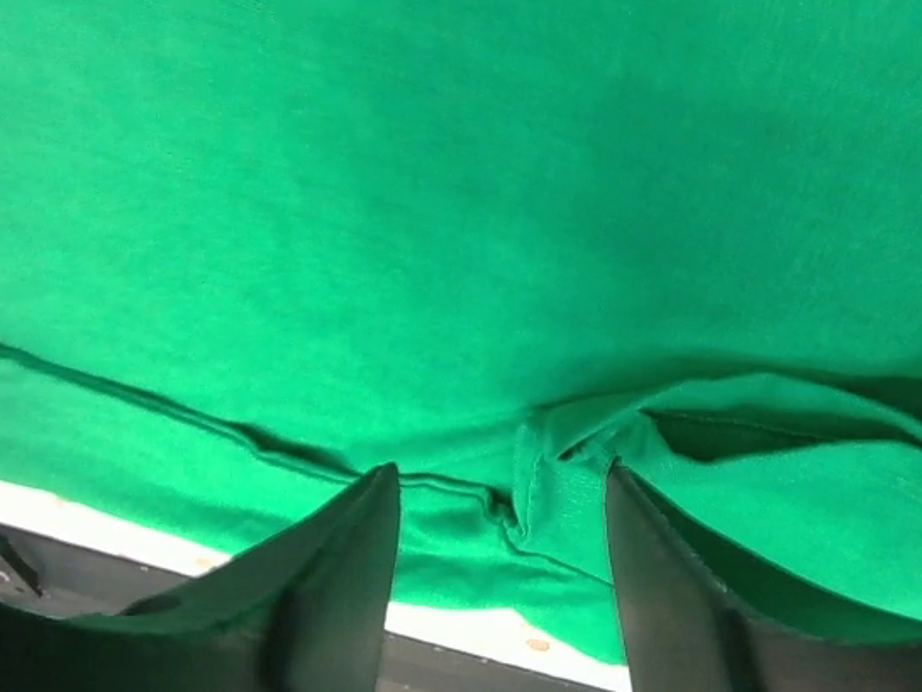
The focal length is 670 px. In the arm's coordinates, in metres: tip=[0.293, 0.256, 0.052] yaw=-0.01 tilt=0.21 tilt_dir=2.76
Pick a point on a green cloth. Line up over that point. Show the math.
Green cloth: pixel (495, 236)
Where the gripper would land: (532, 355)
Error right in the picture ≈ -0.009 m
Error up in the picture ≈ 0.036 m
Picture right, in the arm's axes = (cos(yaw), sin(yaw)) = (cos(-0.01), sin(-0.01)) = (1.000, -0.010)
Picture up, in the arm's axes = (-sin(yaw), cos(yaw)) = (0.010, 1.000)
Move = error right · picture right + error up · picture up = -0.009 · (1.000, -0.010) + 0.036 · (0.010, 1.000) = (-0.009, 0.036) m
New position = tip + move = (0.293, 0.256) + (-0.009, 0.036) = (0.284, 0.292) m
Distance to move = √((-0.009)² + 0.036²) = 0.037 m
Lined up to begin with (within 0.02 m)? 0.037 ≥ 0.02, so no
